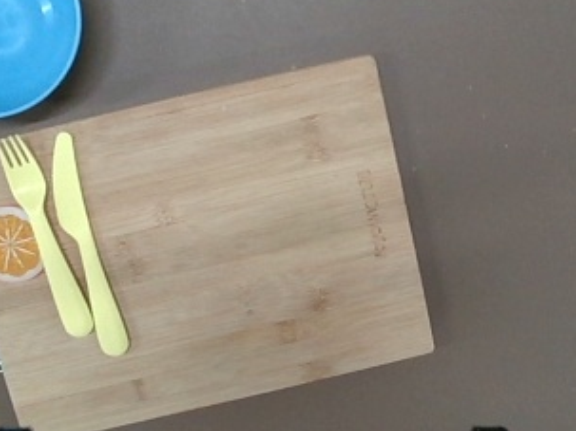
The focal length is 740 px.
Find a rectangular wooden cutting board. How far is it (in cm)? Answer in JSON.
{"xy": [246, 204], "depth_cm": 55.6}
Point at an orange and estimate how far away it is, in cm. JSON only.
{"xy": [4, 251], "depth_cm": 54.7}
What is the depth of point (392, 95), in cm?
56.5
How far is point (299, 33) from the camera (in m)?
0.555
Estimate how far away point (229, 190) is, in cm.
55.4
